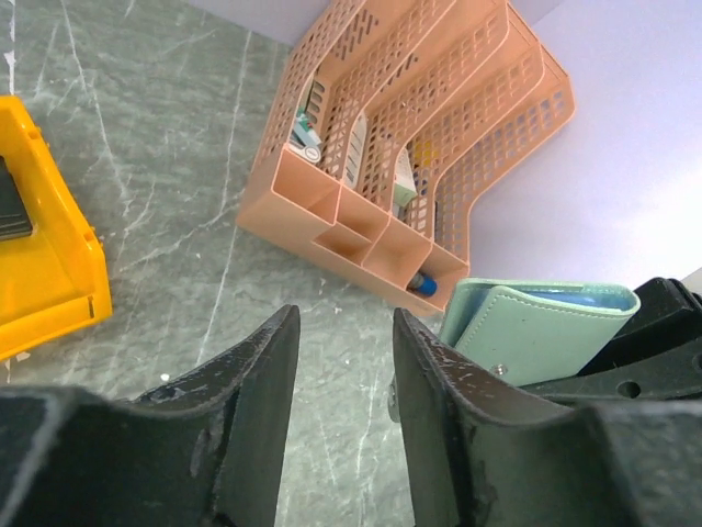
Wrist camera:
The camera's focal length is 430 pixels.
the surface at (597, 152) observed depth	610mm
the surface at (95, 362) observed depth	370mm
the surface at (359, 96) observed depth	588mm
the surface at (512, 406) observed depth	86mm
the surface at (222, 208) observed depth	500mm
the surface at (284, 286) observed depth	520mm
